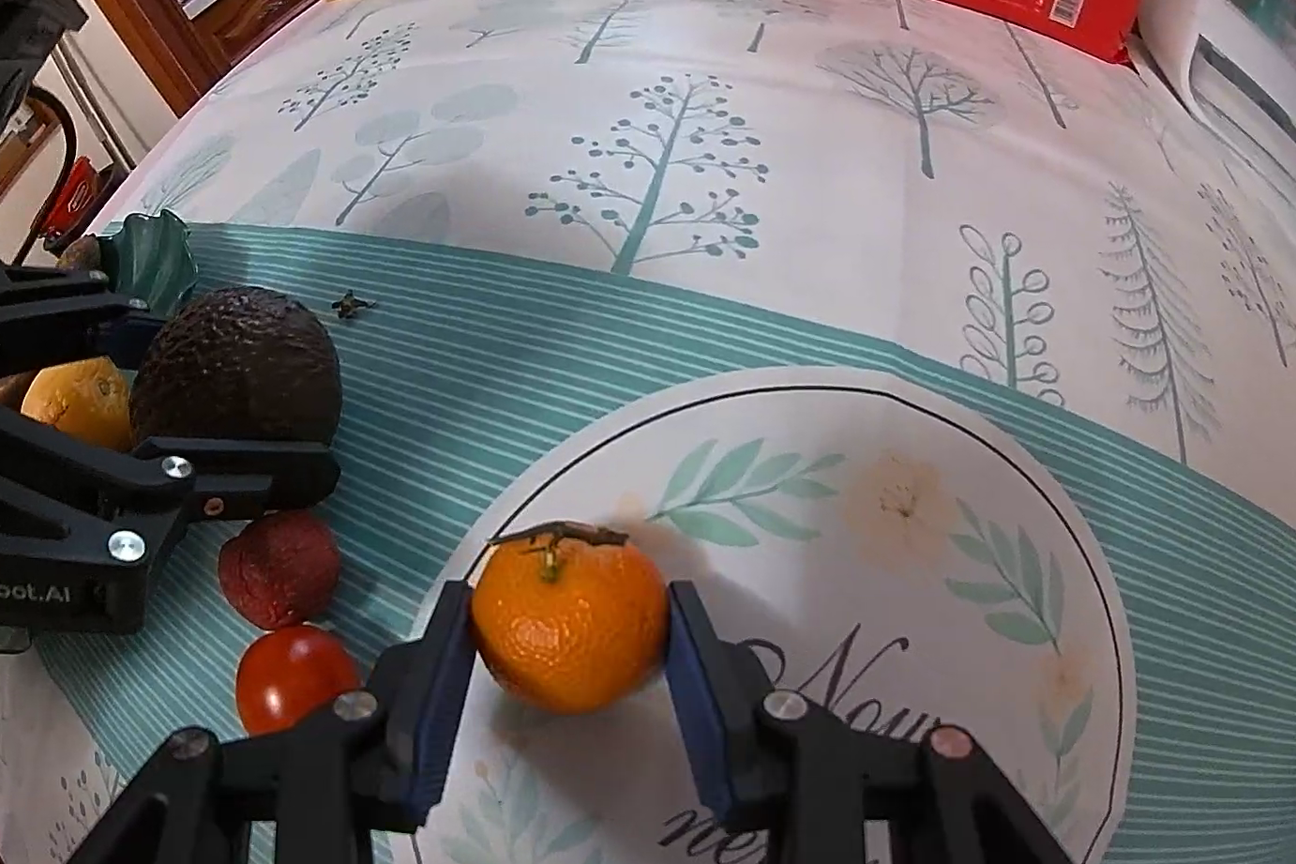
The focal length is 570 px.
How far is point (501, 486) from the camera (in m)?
0.151
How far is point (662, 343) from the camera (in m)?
0.160
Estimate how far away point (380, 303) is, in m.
0.189
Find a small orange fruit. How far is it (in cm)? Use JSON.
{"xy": [567, 603], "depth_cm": 10.0}
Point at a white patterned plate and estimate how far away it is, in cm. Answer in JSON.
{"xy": [911, 573], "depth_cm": 11.9}
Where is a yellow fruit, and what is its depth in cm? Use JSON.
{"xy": [83, 396], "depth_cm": 15.3}
